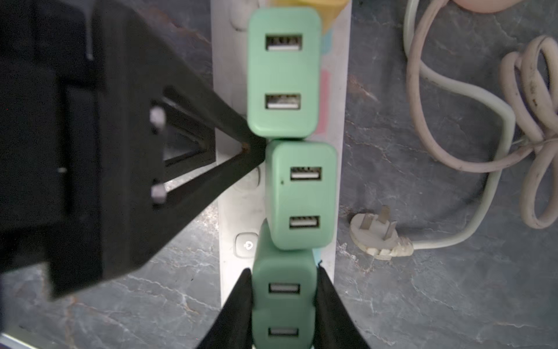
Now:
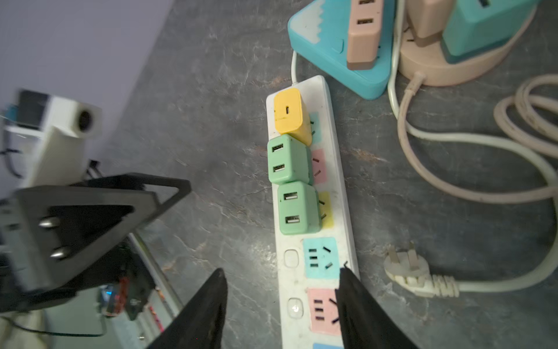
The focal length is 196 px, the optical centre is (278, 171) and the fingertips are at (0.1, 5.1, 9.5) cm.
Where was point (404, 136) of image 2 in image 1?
[417, 77]
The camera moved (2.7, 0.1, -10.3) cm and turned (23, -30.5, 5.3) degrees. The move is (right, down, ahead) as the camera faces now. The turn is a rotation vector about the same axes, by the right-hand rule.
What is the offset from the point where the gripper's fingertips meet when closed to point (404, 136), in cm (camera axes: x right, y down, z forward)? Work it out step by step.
In image 1: (417, 77)
Lens distortion: small
Corrected for the turn = (417, 77) rotated by (-23, 30.5, -5.3) degrees = (624, 102)
Disparity in x = 624 - 404 = 220 px
Pixels from centre = 624 - 278 = 346 px
Depth = (focal length * move right - pixels from centre * move ahead) / disparity = (196 * 2.7 - 346 * (-10.3)) / 220 = (529.2 - (-3563.8)) / 220 = 4093 / 220 = 18.6 cm
Right of the camera: about 12.0 cm
Down from the camera: about -3.1 cm
Offset = (right, down, depth) - fingertips = (12.0, -3.1, 18.6) - (0.1, 5.1, 9.5) = (11.9, -8.2, 9.1) cm
If I closed now, would that point be between the fingertips? no
